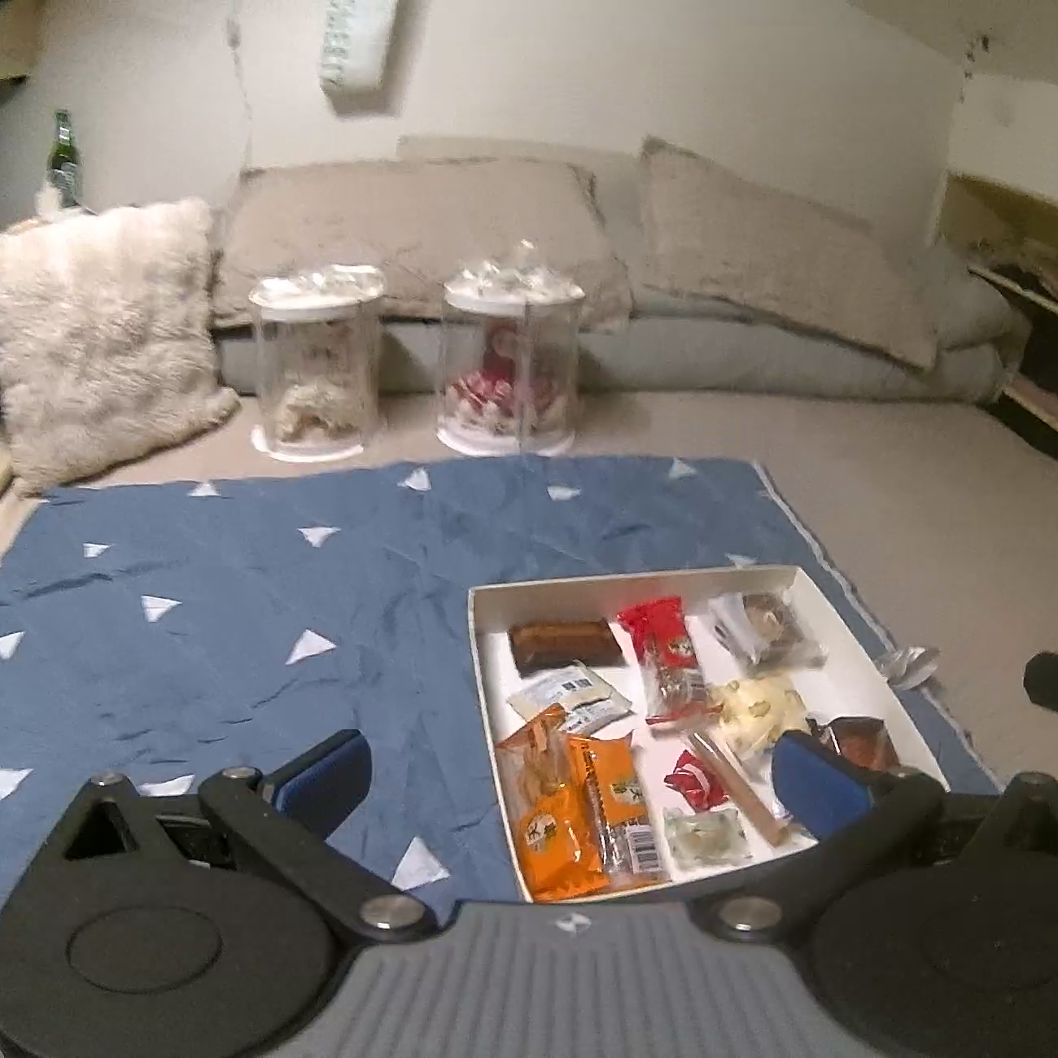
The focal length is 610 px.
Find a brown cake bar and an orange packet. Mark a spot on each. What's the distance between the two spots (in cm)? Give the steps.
Brown cake bar: at (564, 644), depth: about 50.3 cm
Orange packet: at (564, 823), depth: about 34.8 cm
Gap across the image: about 9.6 cm
Depth gap = 50.3 - 34.8 = 15.5 cm
Total distance = sqrt(gap across the image^2 + depth gap^2) = sqrt(9.6^2 + 15.5^2) = 18.2 cm
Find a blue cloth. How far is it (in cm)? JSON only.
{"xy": [207, 618], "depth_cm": 48.2}
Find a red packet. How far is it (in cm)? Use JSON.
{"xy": [667, 651], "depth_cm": 48.4}
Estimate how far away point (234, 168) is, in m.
0.841
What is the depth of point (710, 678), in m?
0.508
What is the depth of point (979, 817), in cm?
7.8
